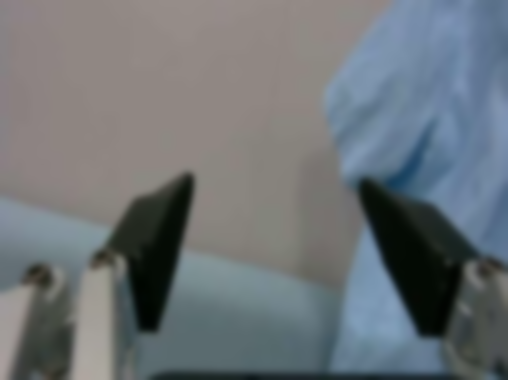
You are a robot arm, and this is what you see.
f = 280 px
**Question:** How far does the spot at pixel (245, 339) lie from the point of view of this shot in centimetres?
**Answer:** 47.8 centimeters from the camera.

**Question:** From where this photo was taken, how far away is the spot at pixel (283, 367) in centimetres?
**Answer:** 47.6 centimeters.

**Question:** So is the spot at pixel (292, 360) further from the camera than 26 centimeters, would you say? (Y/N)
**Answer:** Y.

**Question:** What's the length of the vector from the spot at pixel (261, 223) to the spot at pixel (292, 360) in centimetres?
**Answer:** That's roughly 19.7 centimeters.

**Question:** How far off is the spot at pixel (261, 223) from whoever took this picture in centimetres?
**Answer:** It's roughly 55.9 centimeters from the lens.

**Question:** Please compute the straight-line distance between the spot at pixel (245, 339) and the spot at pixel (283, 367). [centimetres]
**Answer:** It comes to 7.6 centimeters.

